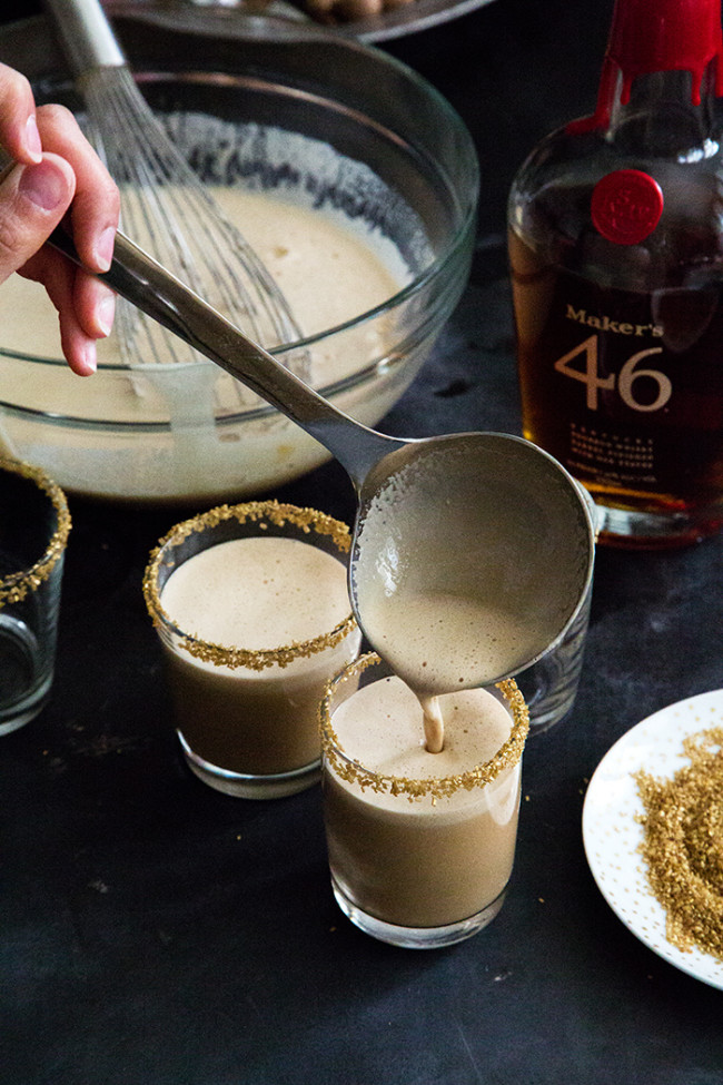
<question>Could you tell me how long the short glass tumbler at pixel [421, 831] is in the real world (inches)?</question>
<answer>Probably 3.8 inches.</answer>
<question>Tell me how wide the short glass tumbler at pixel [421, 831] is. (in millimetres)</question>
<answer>62 millimetres</answer>
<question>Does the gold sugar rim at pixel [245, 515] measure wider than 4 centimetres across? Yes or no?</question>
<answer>yes</answer>
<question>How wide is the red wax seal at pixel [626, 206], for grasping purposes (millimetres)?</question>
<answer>Looks like 27 millimetres.</answer>
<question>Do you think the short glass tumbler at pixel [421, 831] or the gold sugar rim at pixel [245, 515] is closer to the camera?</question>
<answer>The short glass tumbler is nearer the lens.</answer>
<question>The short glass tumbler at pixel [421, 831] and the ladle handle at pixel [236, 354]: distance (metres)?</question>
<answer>0.166 metres</answer>
